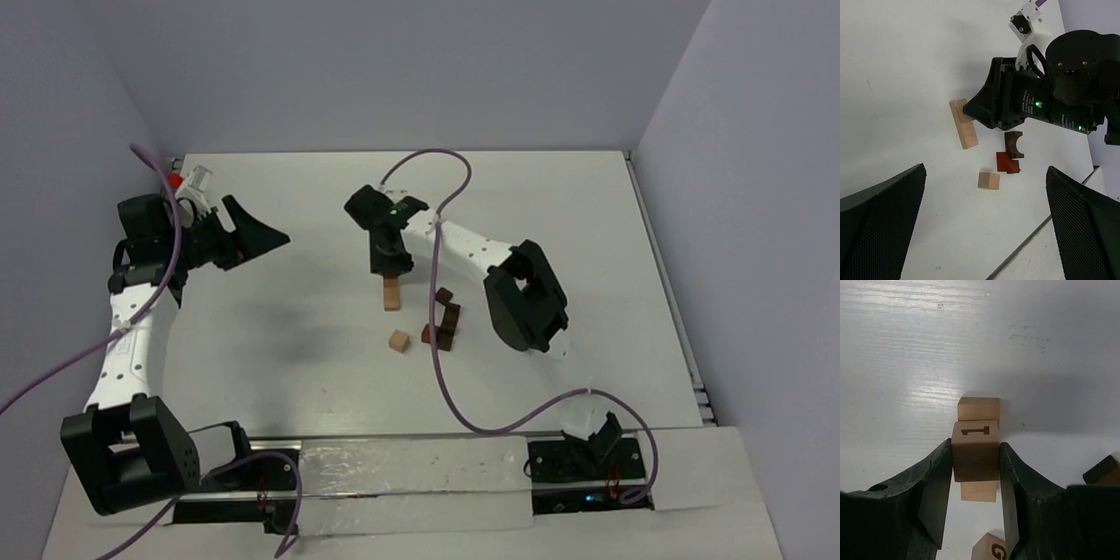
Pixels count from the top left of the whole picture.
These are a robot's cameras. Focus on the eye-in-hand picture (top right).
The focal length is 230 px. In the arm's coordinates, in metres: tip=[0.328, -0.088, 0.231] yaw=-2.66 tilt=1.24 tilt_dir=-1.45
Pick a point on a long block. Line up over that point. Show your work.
Long block: pixel (963, 131)
Spot straight below the gripper: (869, 177)
Error right in the picture ≈ 0.143 m
Error up in the picture ≈ 0.089 m
Picture right, in the arm's axes = (cos(yaw), sin(yaw)) = (cos(-2.66), sin(-2.66)) = (-0.886, -0.463)
Picture up, in the arm's axes = (-sin(yaw), cos(yaw)) = (0.463, -0.886)
Move = error right × picture right + error up × picture up = 0.143 × (-0.886, -0.463) + 0.089 × (0.463, -0.886) = (-0.085, -0.145) m
New position = tip + move = (0.328, -0.088) + (-0.085, -0.145) = (0.243, -0.233) m
Distance to move = √((-0.085)² + (-0.145)²) = 0.168 m
Already lined up (within 0.02 m)? 0.168 ≥ 0.02, so no
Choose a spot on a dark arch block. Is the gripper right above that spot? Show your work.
Dark arch block: pixel (1014, 144)
Spot straight below the gripper: (869, 177)
Error right in the picture ≈ 0.291 m
Error up in the picture ≈ 0.088 m
Picture right, in the arm's axes = (cos(yaw), sin(yaw)) = (cos(-2.66), sin(-2.66)) = (-0.886, -0.463)
Picture up, in the arm's axes = (-sin(yaw), cos(yaw)) = (0.463, -0.886)
Move = error right × picture right + error up × picture up = 0.291 × (-0.886, -0.463) + 0.088 × (0.463, -0.886) = (-0.217, -0.213) m
New position = tip + move = (0.328, -0.088) + (-0.217, -0.213) = (0.111, -0.301) m
Distance to move = √((-0.217)² + (-0.213)²) = 0.304 m
Lined up (within 0.02 m)? 0.304 ≥ 0.02, so no
